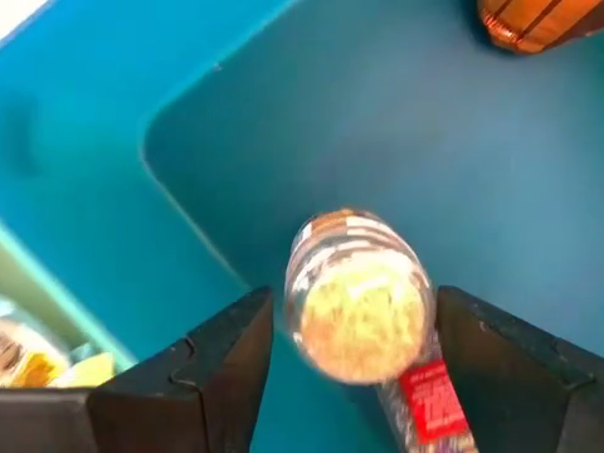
The horizontal and vertical correction to target the blue bin located at <170, 123> is 6.3 cm left and 4.2 cm up.
For the fingertips to be even with the blue bin located at <170, 123>, the arm must advance 5.1 cm.
The camera sees the spice jar located at <360, 297> at a depth of 9.3 cm.
